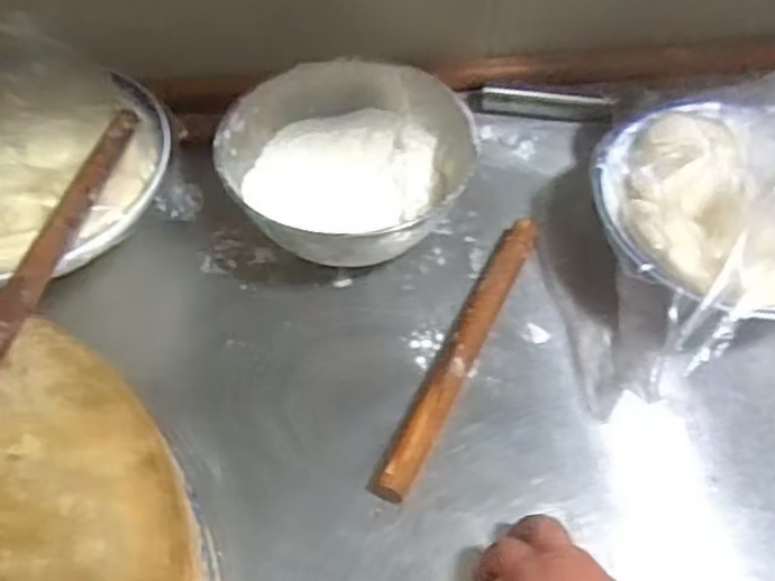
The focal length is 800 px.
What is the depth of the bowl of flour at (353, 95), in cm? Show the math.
Edges: (213, 159), (476, 159)
True span ~ 22.5 cm
Apparent span = 476 - 213 = 263 px
Depth = focal length * true span / apparent span = 800 * 22.5 / 263 = 68.4 cm
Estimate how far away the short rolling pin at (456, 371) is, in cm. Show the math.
Edges: (530, 220), (382, 499)
True span ~ 24.6 cm
Apparent span = sqrt((530 - 382)**2 + (499 - 220)**2) = 316 px
Depth = focal length * true span / apparent span = 800 * 24.6 / 316 = 62.3 cm
